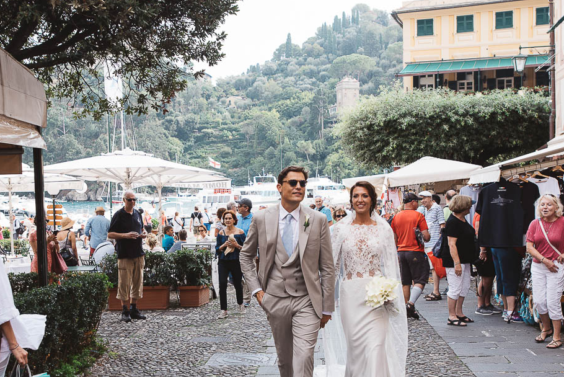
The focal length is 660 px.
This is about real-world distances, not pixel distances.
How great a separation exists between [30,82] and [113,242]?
7304 mm

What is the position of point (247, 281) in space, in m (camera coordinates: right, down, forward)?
(-0.25, 0.66, 4.67)

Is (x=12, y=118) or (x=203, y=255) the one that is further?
(x=203, y=255)

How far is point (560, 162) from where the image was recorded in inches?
338

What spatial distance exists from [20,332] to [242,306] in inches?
314

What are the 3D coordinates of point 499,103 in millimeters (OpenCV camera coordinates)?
(8959, -3468, 28293)

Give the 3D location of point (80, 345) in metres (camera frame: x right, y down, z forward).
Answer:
(-2.12, 1.65, 6.74)

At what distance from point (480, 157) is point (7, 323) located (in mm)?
28189

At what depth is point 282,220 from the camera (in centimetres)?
468

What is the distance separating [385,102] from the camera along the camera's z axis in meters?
28.5

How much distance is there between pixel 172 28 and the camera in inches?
339

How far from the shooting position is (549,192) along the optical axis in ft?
34.8

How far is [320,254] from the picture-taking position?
4691mm

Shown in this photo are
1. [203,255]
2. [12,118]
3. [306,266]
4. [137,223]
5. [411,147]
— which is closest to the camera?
[306,266]

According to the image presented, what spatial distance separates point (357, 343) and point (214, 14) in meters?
5.06

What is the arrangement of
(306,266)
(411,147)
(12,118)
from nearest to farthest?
(306,266) < (12,118) < (411,147)

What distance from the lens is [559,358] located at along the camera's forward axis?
719 centimetres

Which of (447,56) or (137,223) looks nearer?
(137,223)

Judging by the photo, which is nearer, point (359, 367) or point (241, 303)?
point (359, 367)

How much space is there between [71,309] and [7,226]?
42.1 metres

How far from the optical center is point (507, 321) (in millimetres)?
9525

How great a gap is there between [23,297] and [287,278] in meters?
2.43

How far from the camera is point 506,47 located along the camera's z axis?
45388 millimetres
